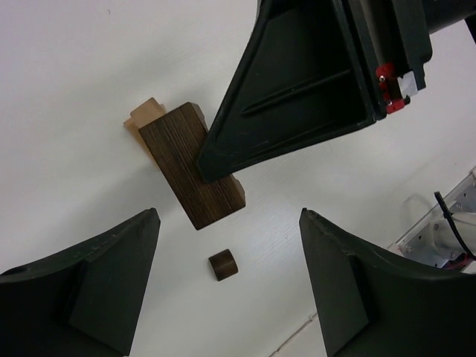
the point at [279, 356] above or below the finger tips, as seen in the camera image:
Below
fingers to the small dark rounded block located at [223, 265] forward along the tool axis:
7.5 cm
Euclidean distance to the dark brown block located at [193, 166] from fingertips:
3.0 cm
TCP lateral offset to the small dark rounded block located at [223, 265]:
Left by 1.5 cm
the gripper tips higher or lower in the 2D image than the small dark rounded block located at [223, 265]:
Higher
